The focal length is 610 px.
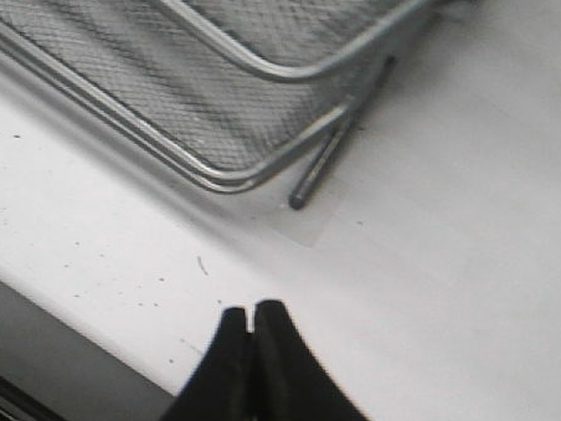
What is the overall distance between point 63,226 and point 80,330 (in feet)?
0.175

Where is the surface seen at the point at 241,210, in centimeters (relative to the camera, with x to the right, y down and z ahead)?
(-2.1, 0.0, 32.5)

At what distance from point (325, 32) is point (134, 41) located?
170 millimetres

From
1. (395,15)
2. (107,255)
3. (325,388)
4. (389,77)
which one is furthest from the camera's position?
(389,77)

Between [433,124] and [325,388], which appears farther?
[433,124]

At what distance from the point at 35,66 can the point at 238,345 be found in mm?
227

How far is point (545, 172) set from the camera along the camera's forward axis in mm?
356

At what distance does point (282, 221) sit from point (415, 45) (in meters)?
0.130

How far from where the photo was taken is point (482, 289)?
33.9cm

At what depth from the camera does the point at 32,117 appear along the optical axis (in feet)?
1.032

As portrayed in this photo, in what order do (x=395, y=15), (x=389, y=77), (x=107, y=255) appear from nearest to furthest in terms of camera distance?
(x=395, y=15)
(x=107, y=255)
(x=389, y=77)

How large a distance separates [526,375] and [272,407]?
0.294 m

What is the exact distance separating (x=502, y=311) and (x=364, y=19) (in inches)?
8.93

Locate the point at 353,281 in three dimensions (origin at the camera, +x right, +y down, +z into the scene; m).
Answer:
(0.038, 0.037, 0.330)

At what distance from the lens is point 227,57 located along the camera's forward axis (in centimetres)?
16.8

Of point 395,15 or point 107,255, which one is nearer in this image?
point 395,15

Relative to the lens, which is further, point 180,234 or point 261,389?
point 180,234

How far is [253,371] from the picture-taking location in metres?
0.089

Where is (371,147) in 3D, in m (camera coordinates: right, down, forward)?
(0.051, -0.035, 0.342)

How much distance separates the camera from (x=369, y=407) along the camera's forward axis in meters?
0.322

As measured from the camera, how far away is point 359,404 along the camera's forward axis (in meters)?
0.321

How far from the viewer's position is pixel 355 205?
1.100 ft

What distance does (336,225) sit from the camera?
1.090 feet
